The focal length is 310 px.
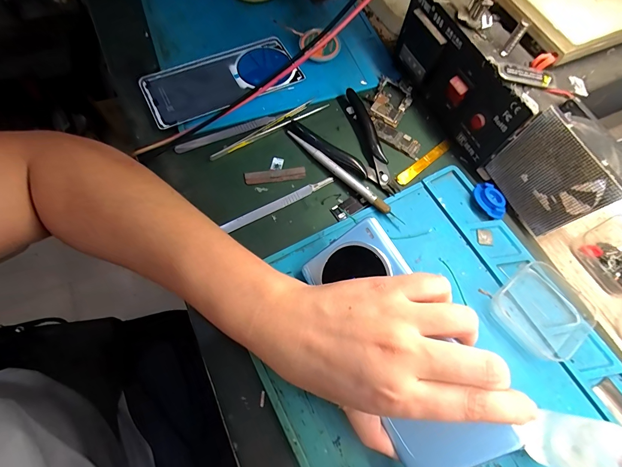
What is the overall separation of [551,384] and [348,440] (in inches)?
6.39

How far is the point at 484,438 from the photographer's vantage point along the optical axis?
0.18m

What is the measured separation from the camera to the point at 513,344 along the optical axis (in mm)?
250

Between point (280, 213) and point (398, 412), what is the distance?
0.18 m

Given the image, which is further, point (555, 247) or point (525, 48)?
point (555, 247)

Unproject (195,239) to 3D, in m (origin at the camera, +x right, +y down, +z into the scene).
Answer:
(-0.079, 0.004, 0.213)

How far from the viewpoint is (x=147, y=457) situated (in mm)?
380

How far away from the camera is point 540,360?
0.799 feet

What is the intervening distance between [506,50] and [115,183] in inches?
12.30

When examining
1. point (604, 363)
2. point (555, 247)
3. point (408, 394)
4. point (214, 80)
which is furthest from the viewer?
point (214, 80)

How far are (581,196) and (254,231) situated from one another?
261 mm

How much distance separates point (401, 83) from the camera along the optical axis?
34.4 centimetres

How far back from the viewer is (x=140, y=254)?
0.21 m

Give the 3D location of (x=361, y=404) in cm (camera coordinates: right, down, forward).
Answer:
(2.8, 9.3, 17.1)

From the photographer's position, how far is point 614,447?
168 millimetres

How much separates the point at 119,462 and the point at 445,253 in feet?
1.36

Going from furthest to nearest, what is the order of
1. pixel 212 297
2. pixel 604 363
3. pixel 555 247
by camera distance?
pixel 555 247 > pixel 604 363 > pixel 212 297

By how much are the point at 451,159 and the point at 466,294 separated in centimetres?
14.0

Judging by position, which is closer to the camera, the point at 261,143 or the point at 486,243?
the point at 486,243

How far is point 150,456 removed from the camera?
38.3cm

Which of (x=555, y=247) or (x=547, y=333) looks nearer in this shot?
(x=547, y=333)

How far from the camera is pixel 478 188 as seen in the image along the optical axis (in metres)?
0.29

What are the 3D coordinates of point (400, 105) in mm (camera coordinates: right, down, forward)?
(96, -138, 335)
